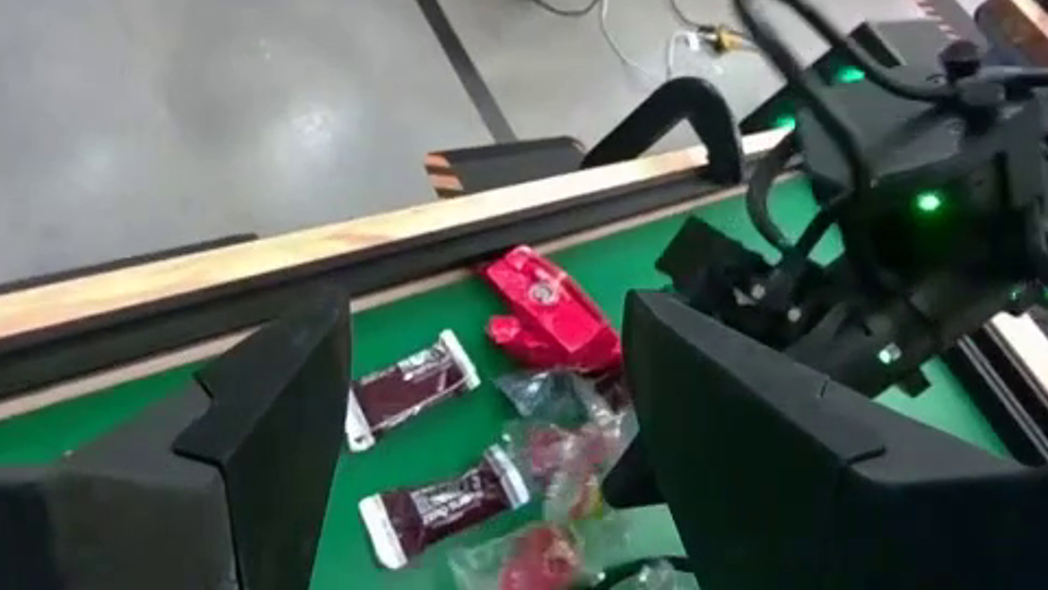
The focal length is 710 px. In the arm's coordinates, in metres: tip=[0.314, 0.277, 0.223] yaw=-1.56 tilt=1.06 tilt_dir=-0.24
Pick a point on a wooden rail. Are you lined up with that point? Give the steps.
Wooden rail: pixel (162, 287)
Where the gripper would land if lowered straight down: (229, 577)
Gap right in the picture ≈ -0.050 m
Gap up in the picture ≈ 0.111 m
Picture right, in the arm's axes = (cos(yaw), sin(yaw)) = (cos(-1.56), sin(-1.56)) = (0.011, -1.000)
Picture up, in the arm's axes = (-sin(yaw), cos(yaw)) = (1.000, 0.011)
Move = gap right × picture right + gap up × picture up = -0.050 × (0.011, -1.000) + 0.111 × (1.000, 0.011) = (0.110, 0.051) m
New position = tip + move = (0.314, 0.277) + (0.110, 0.051) = (0.424, 0.328) m
Length of the move = √(0.110² + 0.051²) = 0.121 m
Lined up (within 0.02 m)? 0.121 ≥ 0.02, so no
